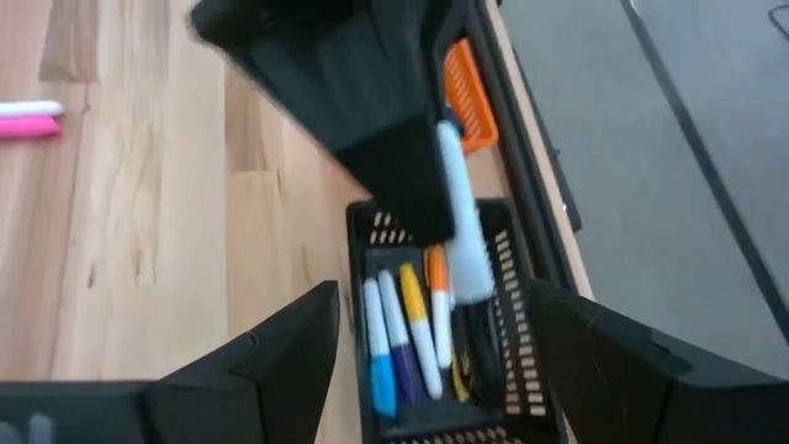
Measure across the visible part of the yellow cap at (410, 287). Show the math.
True size ≈ 3.9 cm
Opposite edges: (406, 264), (417, 319)
Apparent size = √((417 − 406)² + (319 − 264)²) = 56 px
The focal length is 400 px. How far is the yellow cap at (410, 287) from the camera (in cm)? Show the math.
Depth = focal length × true size ÷ apparent size = 400 × 3.9 ÷ 56 = 27.9 cm
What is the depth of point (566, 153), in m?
1.47
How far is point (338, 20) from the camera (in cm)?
9.6
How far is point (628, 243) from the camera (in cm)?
136.5
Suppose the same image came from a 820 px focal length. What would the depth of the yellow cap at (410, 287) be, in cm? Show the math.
Depth = focal length × true size ÷ apparent size = 820 × 3.9 ÷ 56 = 57.1 cm
